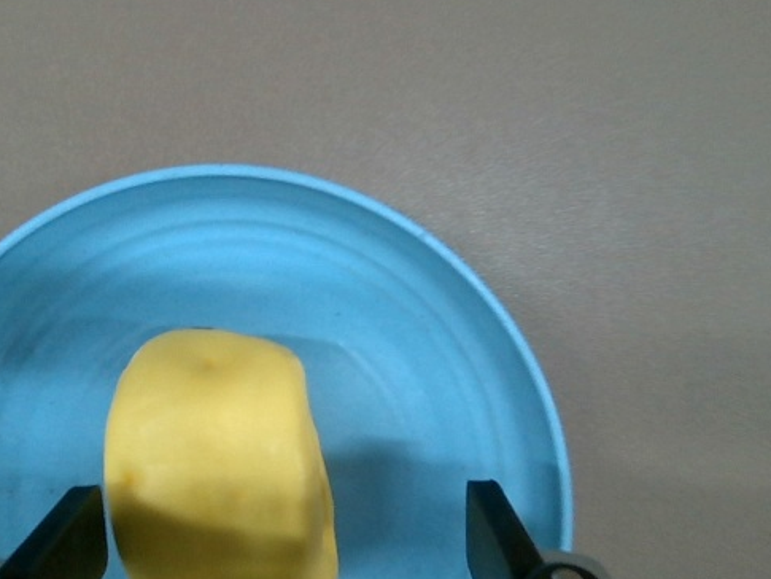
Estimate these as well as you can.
Please state the horizontal and vertical adjustment that aligns the gripper's axis with the potato seen at (220,497). In centimetres, please. Just the number. Positive means right and down.
(-1.4, -1.4)
From where this photo was taken, how far away is the potato seen at (220,497)? In centimetres, please. Just the number.
14.0
